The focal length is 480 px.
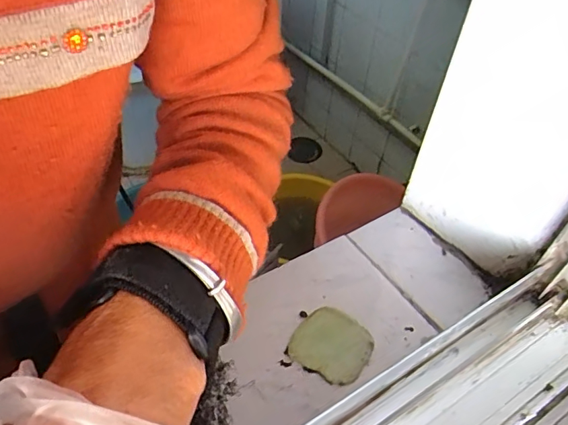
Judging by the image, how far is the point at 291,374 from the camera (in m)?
0.282

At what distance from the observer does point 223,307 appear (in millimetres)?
198

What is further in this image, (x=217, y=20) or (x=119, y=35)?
(x=217, y=20)

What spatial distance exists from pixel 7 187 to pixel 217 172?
0.091 m

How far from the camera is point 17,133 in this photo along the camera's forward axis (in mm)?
196

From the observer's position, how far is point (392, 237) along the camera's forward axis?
362 mm

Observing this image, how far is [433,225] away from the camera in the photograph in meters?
0.359

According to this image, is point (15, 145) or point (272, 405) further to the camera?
point (272, 405)

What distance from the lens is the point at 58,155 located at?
21.1 cm

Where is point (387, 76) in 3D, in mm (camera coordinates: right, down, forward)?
(304, -401, 1416)

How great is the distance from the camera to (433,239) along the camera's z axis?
1.179 feet

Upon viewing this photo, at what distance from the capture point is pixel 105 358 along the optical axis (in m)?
0.157

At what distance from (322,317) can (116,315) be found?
6.42 inches

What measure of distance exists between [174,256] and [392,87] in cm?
131.6

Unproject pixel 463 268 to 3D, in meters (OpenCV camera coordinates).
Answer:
(0.126, 0.039, 0.338)

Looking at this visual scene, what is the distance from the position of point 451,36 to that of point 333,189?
0.463 metres

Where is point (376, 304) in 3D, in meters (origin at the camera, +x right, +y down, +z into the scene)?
(0.061, 0.061, 0.320)

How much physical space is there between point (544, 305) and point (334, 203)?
3.270 feet

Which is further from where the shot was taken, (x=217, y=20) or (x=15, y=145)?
(x=217, y=20)

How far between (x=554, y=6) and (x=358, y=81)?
1.304m

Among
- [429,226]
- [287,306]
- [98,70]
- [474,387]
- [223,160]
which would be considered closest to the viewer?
[98,70]

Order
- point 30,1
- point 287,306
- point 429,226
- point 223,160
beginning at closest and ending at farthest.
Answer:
point 30,1, point 223,160, point 287,306, point 429,226

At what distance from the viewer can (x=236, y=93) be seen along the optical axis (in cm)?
27.3
